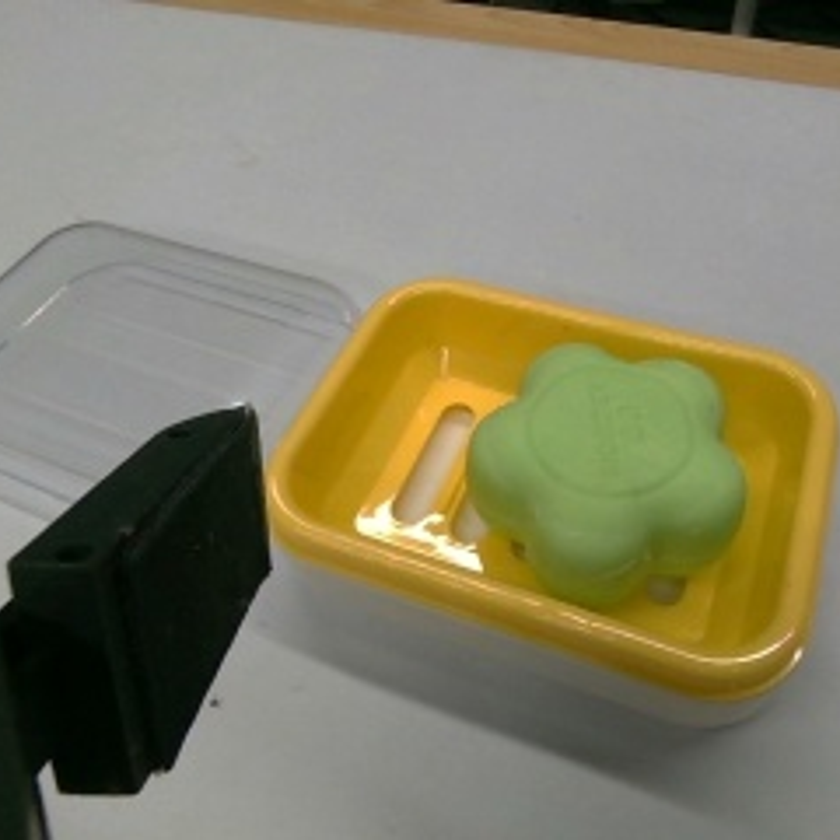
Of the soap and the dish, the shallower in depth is the soap.
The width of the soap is 6 cm.
